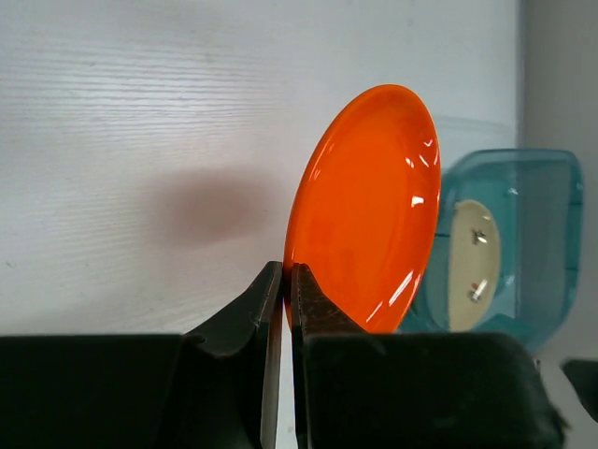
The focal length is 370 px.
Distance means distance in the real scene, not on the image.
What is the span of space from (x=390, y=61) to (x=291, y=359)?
0.403 metres

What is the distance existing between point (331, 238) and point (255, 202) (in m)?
0.147

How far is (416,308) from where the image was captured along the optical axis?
0.359 meters

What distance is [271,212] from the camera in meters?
0.311

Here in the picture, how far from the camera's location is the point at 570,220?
1.719ft

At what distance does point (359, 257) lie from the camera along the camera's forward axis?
7.40 inches

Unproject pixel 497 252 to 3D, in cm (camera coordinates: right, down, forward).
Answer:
(24.7, 2.8, 45.8)

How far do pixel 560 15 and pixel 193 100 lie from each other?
59.9 centimetres

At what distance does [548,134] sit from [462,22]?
0.265 metres

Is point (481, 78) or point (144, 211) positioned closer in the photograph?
point (144, 211)

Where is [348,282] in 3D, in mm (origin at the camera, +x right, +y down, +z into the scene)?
(23, 26, 183)

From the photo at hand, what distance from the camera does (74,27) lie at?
213 millimetres

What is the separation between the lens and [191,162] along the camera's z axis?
265 mm

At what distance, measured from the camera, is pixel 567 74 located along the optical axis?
557 millimetres

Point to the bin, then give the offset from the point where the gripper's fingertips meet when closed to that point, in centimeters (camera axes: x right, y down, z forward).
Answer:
[547, 243], offset (37.9, 0.5, 40.1)

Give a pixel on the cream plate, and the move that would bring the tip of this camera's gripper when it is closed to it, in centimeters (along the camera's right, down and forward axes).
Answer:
(476, 267), offset (22.1, 3.0, 29.9)

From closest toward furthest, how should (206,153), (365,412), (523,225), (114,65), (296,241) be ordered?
(365,412) → (296,241) → (114,65) → (206,153) → (523,225)

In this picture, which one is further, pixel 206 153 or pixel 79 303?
pixel 206 153

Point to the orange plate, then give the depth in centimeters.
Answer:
[364, 207], 18.5 centimeters

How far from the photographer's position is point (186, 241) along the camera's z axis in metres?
0.268

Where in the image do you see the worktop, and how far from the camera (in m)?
[141, 112], 0.242 m
